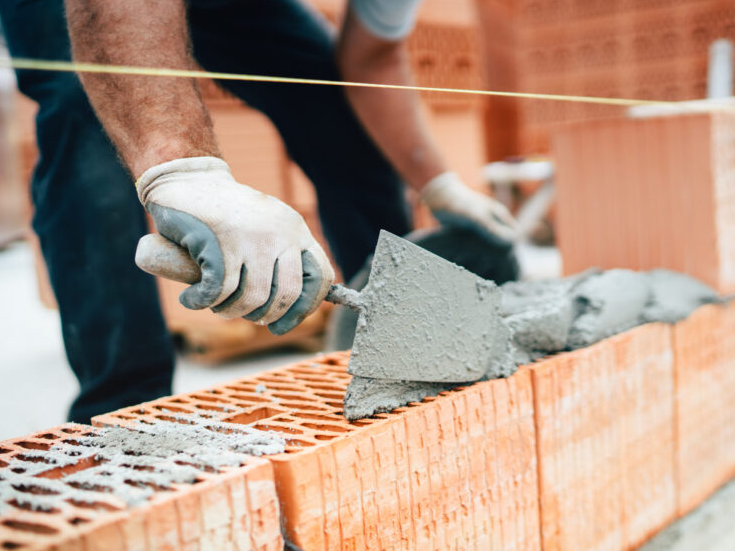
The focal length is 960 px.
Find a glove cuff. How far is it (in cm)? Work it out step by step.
Location: (179, 170)
Edge pixels: (135, 183), (225, 161)
Apparent size = sqrt((225 - 135)^2 + (183 - 161)^2) = 93 px
Actual size ≈ 7.9 cm
Depth = focal length * actual size / apparent size = 960 * 7.9 / 93 = 81.5 cm
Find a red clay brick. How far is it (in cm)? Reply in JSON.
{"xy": [677, 197], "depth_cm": 126.5}
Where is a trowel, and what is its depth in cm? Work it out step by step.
Location: (397, 311)
Edge pixels: (139, 248), (502, 341)
Apparent size = sqrt((502 - 139)^2 + (341 - 248)^2) = 375 px
Actual size ≈ 33.4 cm
Depth = focal length * actual size / apparent size = 960 * 33.4 / 375 = 85.5 cm
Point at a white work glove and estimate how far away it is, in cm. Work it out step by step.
Location: (234, 243)
Edge pixels: (144, 173), (314, 309)
Apparent size = sqrt((314 - 144)^2 + (309 - 173)^2) = 218 px
Actual size ≈ 18.0 cm
Depth = focal length * actual size / apparent size = 960 * 18.0 / 218 = 79.3 cm
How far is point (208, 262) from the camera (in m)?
0.770
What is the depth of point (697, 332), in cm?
118.8
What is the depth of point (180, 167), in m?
0.815
